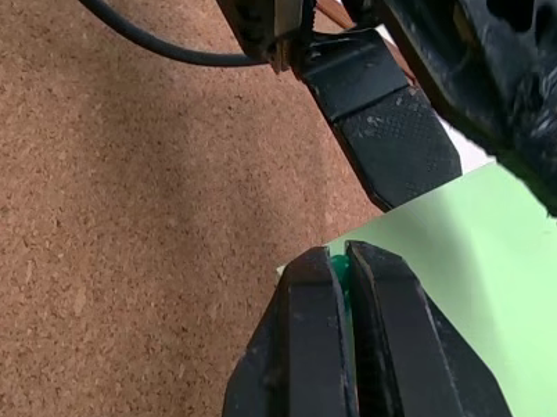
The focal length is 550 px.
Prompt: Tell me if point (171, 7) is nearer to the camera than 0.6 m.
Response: Yes

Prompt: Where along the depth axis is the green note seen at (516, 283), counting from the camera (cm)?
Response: 11.8 cm

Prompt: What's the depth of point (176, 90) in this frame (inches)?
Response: 9.0 in

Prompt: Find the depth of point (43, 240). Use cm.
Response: 16.5 cm

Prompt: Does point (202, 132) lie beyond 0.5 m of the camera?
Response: No

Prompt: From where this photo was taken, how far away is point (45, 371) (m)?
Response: 0.152 m

